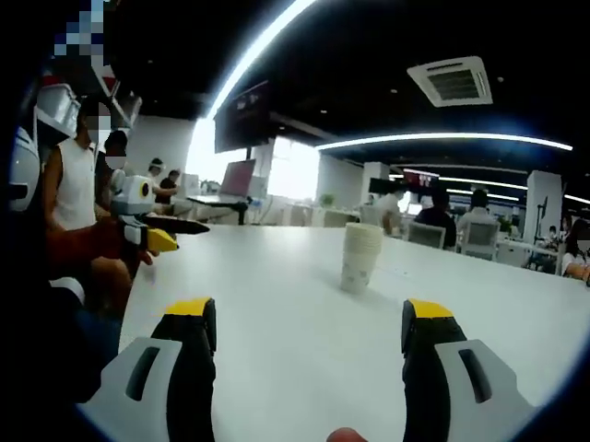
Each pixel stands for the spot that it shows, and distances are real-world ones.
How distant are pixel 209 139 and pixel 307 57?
323.6 centimetres

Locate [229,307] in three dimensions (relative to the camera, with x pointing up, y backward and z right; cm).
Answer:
(-13.5, -24.5, -11.2)

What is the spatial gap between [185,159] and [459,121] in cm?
586.1

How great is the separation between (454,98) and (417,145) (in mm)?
3014

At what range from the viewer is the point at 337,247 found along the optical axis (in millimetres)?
735

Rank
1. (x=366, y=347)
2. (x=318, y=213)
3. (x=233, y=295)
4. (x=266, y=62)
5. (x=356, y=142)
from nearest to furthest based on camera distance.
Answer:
(x=366, y=347) < (x=233, y=295) < (x=266, y=62) < (x=318, y=213) < (x=356, y=142)

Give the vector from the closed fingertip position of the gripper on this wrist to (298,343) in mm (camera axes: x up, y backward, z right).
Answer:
(-98, -68, -21)

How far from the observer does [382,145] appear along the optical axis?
518.8 cm

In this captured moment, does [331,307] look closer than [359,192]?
Yes

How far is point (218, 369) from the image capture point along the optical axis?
12.7 cm

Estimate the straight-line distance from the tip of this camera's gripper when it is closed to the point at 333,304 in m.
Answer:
0.20

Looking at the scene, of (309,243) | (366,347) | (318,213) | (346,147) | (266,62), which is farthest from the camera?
(346,147)

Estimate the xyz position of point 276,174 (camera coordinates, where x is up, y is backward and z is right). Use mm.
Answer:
(1163, -5611, -882)

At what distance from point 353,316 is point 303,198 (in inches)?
234.84

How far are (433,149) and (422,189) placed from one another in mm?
2577

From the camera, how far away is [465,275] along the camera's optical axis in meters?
0.45

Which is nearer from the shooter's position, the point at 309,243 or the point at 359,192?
the point at 309,243

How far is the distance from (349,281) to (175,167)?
4.91 meters

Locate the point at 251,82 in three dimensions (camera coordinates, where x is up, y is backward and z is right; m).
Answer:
(2.334, -2.793, -0.974)

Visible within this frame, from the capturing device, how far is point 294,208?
520.1cm

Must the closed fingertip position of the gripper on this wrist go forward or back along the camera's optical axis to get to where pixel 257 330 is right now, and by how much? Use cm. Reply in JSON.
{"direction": "forward", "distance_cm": 8.1}

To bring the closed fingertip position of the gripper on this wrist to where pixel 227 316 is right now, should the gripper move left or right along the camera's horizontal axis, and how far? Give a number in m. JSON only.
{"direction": "left", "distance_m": 0.118}

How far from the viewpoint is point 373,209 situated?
228.8cm

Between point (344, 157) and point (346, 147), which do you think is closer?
point (346, 147)

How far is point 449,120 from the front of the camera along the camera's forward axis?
251.0 centimetres

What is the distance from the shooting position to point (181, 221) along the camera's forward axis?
0.31m

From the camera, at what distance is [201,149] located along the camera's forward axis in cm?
411.1
